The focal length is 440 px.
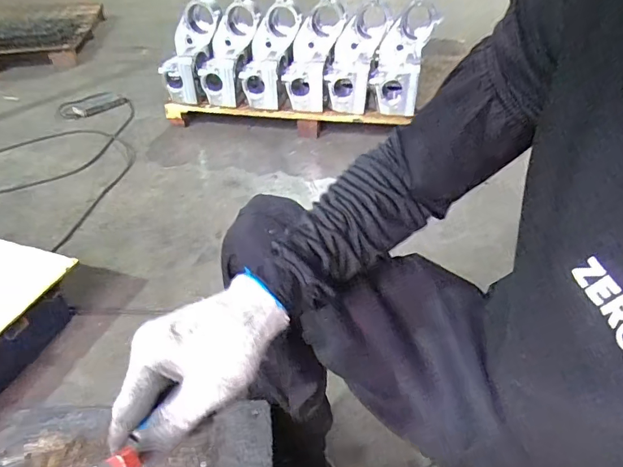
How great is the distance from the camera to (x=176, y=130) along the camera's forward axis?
1.835m

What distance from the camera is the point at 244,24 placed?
1.734m

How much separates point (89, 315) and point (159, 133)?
1.084 m

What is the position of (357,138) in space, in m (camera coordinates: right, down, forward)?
(0.164, -0.349, 1.734)

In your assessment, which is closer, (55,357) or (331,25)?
(55,357)

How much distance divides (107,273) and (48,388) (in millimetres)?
349

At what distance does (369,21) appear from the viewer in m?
1.670

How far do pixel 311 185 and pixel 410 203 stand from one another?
1.137m

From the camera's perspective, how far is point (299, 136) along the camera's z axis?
1.805m

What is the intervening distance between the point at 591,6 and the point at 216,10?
5.747 feet

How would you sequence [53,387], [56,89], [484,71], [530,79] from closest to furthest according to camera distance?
[530,79] → [484,71] → [53,387] → [56,89]

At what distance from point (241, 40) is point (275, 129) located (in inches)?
13.33

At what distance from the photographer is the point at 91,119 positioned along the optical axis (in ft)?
6.424

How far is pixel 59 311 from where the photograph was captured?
1015mm

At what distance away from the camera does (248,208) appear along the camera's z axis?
542 millimetres

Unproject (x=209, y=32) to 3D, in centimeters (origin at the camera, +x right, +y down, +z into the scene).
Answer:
(-39.3, -75.0, 175.1)

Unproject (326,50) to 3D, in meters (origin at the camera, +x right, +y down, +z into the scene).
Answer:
(0.046, -0.649, 1.689)

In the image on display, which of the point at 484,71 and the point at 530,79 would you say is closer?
the point at 530,79

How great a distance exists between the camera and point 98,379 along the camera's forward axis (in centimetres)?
89.2

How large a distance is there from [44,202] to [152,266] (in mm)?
615

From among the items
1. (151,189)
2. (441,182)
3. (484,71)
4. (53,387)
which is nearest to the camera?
(484,71)

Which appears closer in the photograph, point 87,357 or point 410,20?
point 87,357

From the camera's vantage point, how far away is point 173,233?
1318 millimetres
